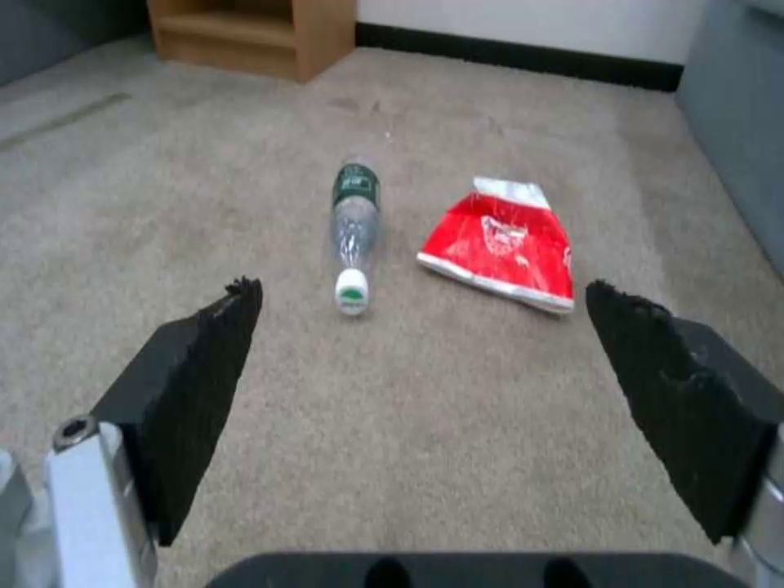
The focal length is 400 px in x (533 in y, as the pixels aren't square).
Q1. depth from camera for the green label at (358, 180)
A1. about 43.3 cm

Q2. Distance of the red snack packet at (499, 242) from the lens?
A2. about 41.8 cm

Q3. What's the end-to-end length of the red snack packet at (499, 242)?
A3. about 13.7 cm

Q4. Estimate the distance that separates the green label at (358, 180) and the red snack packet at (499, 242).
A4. about 15.9 cm

